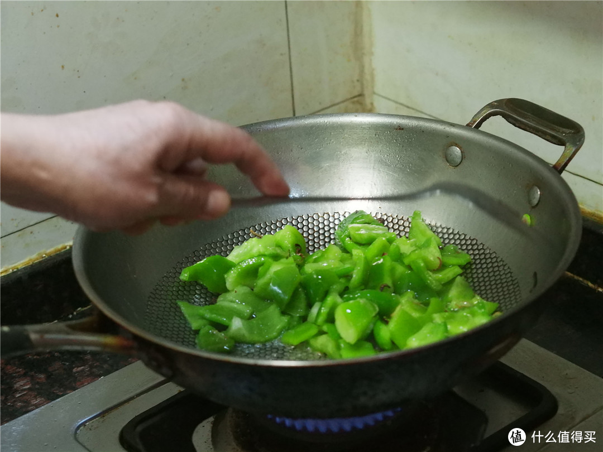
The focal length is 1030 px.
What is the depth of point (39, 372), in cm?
84.3
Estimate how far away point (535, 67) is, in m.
0.854
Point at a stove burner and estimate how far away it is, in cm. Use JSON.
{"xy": [334, 422], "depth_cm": 67.1}
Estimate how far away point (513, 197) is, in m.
0.739
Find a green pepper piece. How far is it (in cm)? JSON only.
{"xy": [258, 326], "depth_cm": 69.9}
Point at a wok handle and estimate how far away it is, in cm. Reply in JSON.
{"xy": [536, 125], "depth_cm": 71.2}
